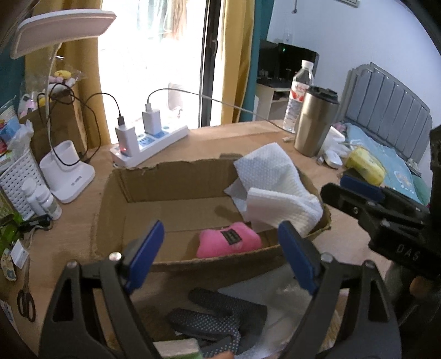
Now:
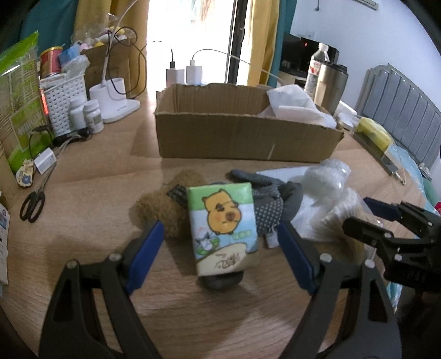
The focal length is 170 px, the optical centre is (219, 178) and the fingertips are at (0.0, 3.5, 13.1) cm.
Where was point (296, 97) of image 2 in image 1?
[274, 162]
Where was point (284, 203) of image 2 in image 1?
[239, 342]
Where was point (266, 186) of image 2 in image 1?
[226, 317]
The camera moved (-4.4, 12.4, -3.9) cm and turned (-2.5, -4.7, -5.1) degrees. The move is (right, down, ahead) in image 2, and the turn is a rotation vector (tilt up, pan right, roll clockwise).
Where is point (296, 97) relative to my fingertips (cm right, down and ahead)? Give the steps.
Match in image 1: (274, 162)
Lens distortion: too large to triangulate
Depth ≈ 25.8 cm
Right of the camera ≈ 14.0 cm
Down from the camera ≈ -14.8 cm
From the fingertips = (right, down, depth) - fingertips = (14.0, -14.8, 25.8) - (0.0, 3.5, 13.1) = (14.0, -18.3, 12.7) cm
Is that point where the fingertips would close? no
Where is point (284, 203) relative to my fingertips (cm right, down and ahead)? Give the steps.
Match in image 1: (239, 342)
Lens distortion: too large to triangulate
Depth ≈ 14.6 cm
Right of the camera ≈ 5.9 cm
Down from the camera ≈ 2.3 cm
From the fingertips = (right, down, depth) - fingertips = (5.9, 2.3, 14.6) - (0.0, 3.5, 13.1) = (5.9, -1.2, 1.5) cm
Is that point where the fingertips would close? no
